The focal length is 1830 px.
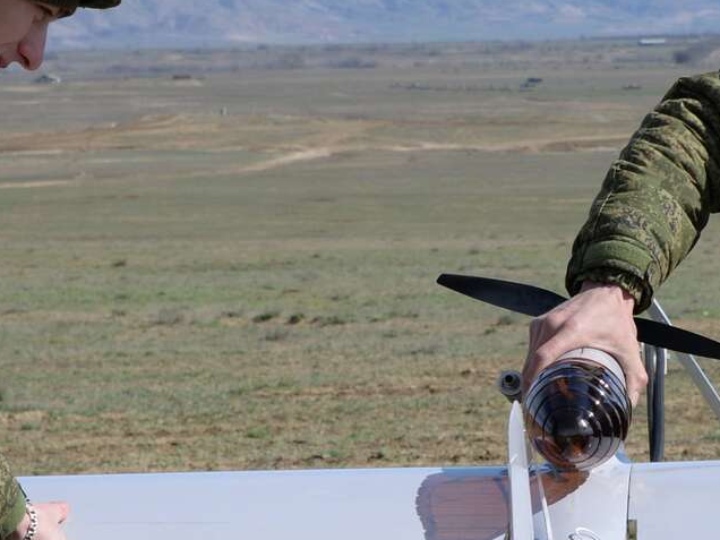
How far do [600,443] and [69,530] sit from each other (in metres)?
1.60

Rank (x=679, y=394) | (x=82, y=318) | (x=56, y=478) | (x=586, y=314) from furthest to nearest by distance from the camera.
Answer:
(x=82, y=318)
(x=679, y=394)
(x=56, y=478)
(x=586, y=314)

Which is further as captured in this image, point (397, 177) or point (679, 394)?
point (397, 177)

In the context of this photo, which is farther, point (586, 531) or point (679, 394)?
point (679, 394)

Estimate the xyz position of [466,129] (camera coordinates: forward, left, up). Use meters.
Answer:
(74.83, -4.39, 5.74)

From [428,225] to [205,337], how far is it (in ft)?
53.6

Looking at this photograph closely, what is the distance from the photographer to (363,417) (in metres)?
14.1

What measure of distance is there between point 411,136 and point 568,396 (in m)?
67.2

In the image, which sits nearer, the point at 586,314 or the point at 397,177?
the point at 586,314

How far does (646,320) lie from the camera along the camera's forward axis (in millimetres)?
4818

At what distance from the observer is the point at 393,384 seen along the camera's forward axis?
1590 centimetres

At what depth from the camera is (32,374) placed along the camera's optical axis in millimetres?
17650

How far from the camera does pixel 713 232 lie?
109 ft

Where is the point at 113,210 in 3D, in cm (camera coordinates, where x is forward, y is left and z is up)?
(4142, 541, 133)

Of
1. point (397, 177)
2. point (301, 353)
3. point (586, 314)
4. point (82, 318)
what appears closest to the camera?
point (586, 314)

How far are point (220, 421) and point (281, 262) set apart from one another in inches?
612

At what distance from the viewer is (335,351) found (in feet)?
60.9

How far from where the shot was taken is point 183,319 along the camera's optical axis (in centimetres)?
2201

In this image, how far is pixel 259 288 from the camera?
2541cm

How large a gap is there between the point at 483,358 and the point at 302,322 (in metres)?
4.34

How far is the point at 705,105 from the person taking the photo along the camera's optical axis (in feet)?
14.4

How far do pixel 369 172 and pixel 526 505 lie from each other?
48610 mm

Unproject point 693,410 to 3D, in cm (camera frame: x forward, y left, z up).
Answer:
(1416, -261, -110)
